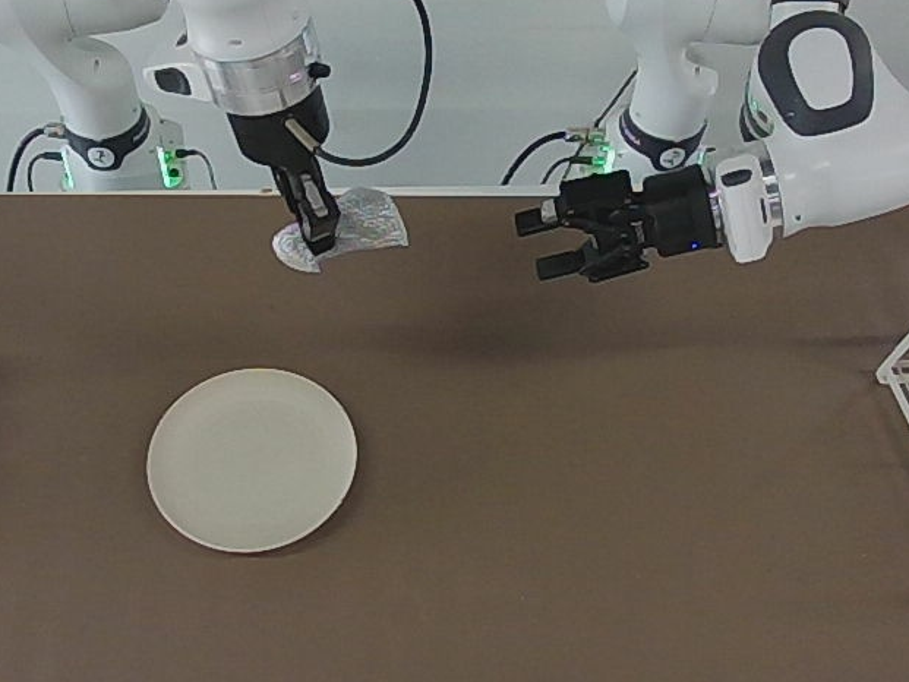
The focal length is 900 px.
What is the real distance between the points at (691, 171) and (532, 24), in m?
1.11
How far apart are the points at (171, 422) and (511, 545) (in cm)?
39.7
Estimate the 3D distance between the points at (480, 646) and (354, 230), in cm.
42.3
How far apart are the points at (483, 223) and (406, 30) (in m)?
0.71
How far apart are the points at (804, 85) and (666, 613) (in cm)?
51.2
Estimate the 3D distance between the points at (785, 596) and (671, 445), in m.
0.20
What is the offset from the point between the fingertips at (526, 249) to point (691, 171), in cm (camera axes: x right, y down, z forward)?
13.2, -5.8, -6.7
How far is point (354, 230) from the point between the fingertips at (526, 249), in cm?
16.6
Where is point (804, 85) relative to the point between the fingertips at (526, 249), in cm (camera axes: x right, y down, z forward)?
20.6, -11.7, -11.5
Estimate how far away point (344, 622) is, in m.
0.90
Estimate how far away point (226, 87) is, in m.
0.63
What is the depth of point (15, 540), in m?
0.94
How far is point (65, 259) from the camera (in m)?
1.17
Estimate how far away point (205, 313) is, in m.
1.12
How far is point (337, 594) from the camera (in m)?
0.91
